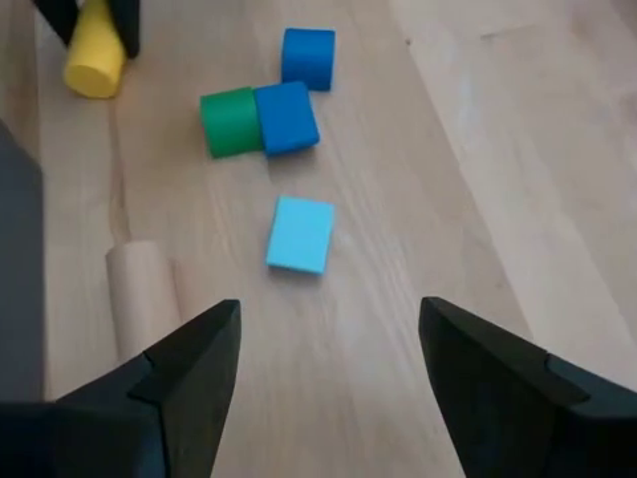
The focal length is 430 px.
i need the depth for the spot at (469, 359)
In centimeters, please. Roughly 8.4 centimeters.
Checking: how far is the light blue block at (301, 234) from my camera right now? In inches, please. Roughly 8.3 inches.
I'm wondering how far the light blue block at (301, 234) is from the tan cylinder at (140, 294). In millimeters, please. Roughly 81 millimeters.
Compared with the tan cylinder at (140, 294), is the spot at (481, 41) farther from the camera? Yes.
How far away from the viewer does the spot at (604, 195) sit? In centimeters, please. Roughly 24.4 centimeters.
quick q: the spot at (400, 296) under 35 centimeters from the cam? Yes.
